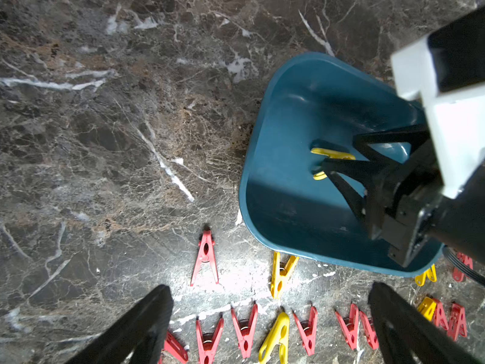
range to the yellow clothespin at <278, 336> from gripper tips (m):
0.195
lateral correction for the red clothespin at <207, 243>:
left
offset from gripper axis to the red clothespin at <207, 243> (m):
left 0.064, down 0.067
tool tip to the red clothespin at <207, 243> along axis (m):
0.100
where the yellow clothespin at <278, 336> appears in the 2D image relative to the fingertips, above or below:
below
